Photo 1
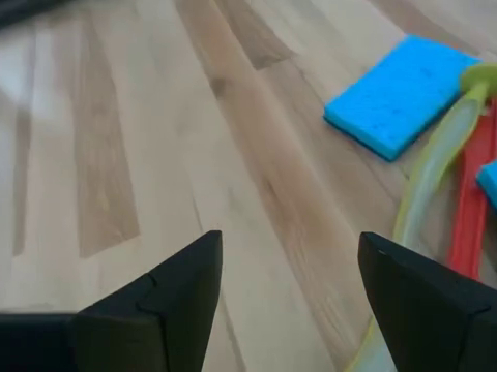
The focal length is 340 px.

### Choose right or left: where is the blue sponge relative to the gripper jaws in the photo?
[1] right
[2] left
[1]

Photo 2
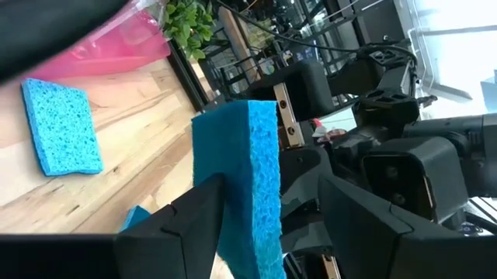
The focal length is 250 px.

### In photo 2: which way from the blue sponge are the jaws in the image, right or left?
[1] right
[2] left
[1]

